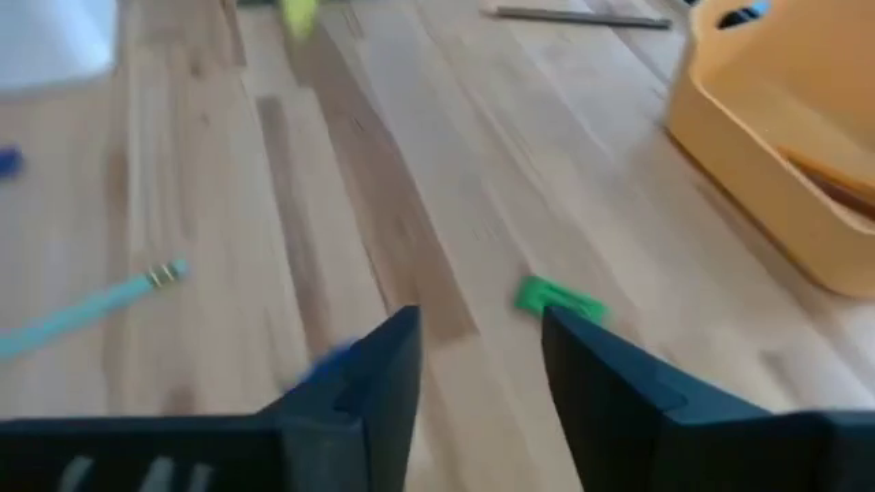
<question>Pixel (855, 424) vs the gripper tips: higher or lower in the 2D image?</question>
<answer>In the 2D image, pixel (855, 424) appears lower than the gripper tips.</answer>
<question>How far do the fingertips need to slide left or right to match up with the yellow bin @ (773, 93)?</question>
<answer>0.249 meters right or so.</answer>
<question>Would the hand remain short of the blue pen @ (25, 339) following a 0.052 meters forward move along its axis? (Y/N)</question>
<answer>Y</answer>
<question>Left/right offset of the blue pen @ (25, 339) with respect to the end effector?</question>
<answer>Something like 0.230 meters left.</answer>
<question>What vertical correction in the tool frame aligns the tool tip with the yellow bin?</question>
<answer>A correction of 0.047 meters up.</answer>
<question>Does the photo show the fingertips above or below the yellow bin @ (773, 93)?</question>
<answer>The fingertips appear below the yellow bin @ (773, 93) in the photo.</answer>
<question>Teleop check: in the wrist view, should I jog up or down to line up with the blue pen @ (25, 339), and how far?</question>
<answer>About 0.070 meters down.</answer>
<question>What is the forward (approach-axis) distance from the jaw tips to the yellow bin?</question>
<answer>The yellow bin is 0.274 meters ahead.</answer>
